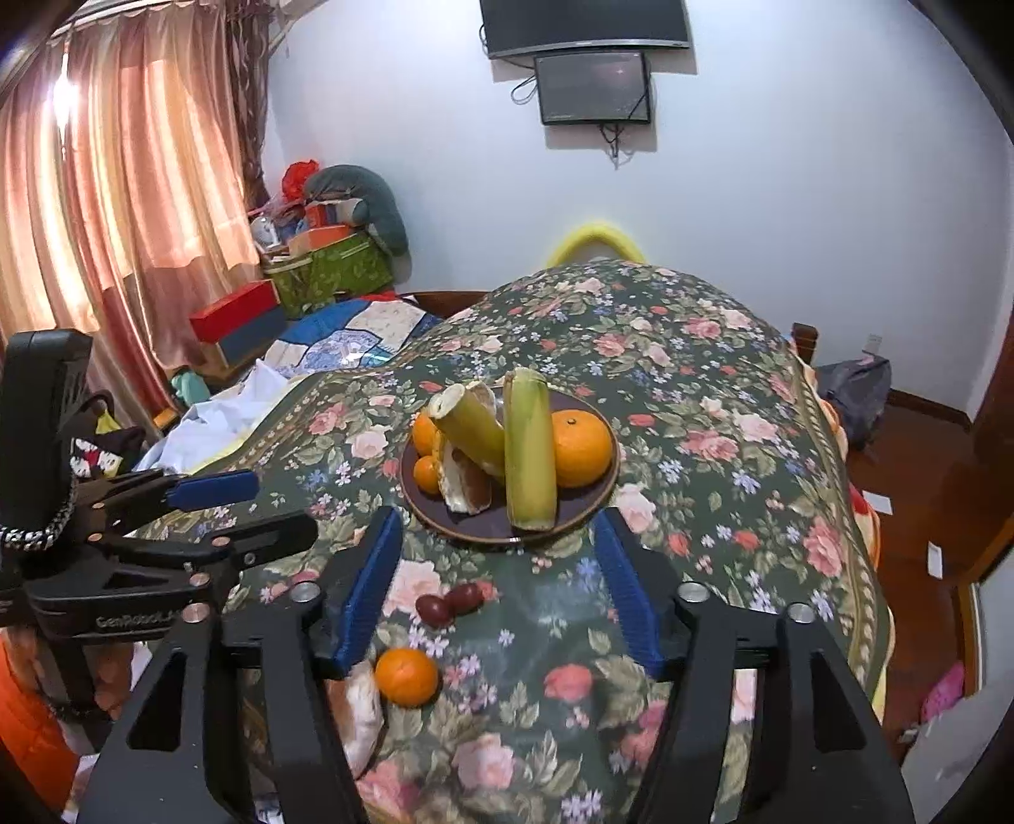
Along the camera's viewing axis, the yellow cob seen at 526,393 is two hundred seventy-six millimetres out.
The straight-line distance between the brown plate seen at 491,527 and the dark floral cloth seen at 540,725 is one hundred fifty-seven millimetres.
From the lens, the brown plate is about two hundred ninety-seven millimetres away.
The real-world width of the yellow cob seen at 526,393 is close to thirty-four millimetres.
